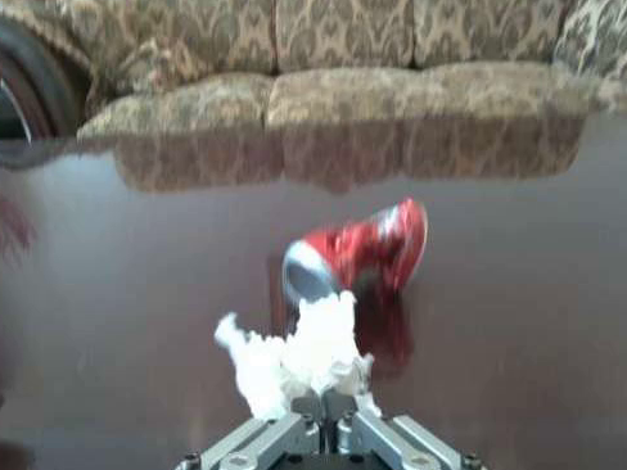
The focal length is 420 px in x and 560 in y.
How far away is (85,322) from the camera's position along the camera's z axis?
1.122 ft

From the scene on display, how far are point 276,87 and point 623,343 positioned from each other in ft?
4.09

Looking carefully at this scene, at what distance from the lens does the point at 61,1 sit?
49.20 inches

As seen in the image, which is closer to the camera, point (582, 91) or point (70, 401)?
point (70, 401)

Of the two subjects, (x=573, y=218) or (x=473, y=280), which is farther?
(x=573, y=218)

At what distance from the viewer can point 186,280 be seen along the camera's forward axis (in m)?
0.39

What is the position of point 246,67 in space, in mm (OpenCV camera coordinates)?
(-265, -487, 1651)

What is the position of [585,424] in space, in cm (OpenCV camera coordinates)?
(17.3, 9.1, 26.7)

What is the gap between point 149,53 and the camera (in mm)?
1327

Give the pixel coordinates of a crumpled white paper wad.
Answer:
(297,356)

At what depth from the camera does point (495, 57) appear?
1.65 meters

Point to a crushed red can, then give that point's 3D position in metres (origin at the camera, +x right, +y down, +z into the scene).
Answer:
(365, 251), at (0.041, 0.010, 0.335)

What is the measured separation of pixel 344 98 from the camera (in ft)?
3.94

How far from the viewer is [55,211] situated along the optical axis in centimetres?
51.7

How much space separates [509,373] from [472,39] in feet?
5.08

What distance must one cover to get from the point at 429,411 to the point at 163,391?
0.18 metres

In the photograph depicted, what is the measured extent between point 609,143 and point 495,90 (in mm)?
601

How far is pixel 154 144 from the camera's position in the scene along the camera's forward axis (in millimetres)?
729
